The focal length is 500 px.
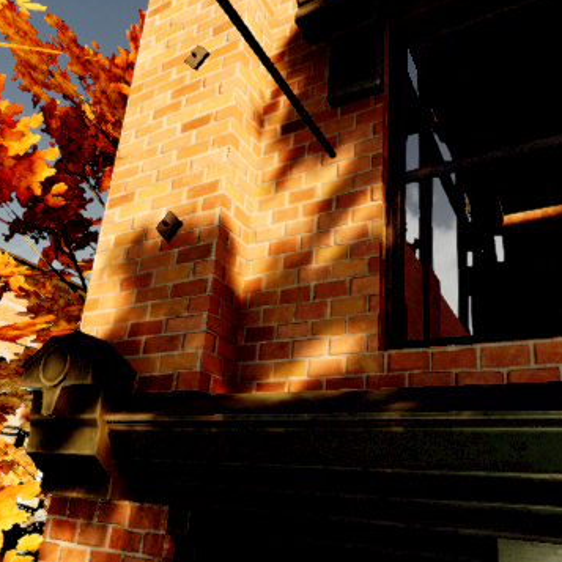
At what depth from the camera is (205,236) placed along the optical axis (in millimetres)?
2587

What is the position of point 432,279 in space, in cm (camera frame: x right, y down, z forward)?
(229, 3, 759)

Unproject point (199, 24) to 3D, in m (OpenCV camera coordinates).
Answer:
(-0.50, -1.57, 3.36)

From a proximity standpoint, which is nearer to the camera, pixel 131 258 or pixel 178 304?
pixel 178 304

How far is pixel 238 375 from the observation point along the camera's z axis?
2.46m

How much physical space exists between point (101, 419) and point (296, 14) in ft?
7.87

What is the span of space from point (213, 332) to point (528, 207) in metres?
17.1

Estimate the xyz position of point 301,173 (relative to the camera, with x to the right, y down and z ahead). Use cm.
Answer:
(11, -55, 276)

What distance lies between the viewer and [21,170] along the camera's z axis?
267 cm

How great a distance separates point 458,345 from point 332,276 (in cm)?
69

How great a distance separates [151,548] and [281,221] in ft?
5.58

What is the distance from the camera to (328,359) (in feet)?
7.34

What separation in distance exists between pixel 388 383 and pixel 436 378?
0.20m

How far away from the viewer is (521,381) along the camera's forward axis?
1.79 metres

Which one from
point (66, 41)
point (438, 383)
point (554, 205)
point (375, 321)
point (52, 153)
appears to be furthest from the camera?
point (554, 205)

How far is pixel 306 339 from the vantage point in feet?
7.68

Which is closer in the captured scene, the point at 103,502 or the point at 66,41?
the point at 103,502

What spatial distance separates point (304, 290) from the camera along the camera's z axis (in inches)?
96.6

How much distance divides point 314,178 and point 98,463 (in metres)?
1.75

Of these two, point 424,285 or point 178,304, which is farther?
point 424,285

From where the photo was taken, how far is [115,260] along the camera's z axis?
2.89 m

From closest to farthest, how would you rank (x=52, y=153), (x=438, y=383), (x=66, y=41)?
(x=438, y=383)
(x=52, y=153)
(x=66, y=41)

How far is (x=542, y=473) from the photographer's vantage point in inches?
55.7
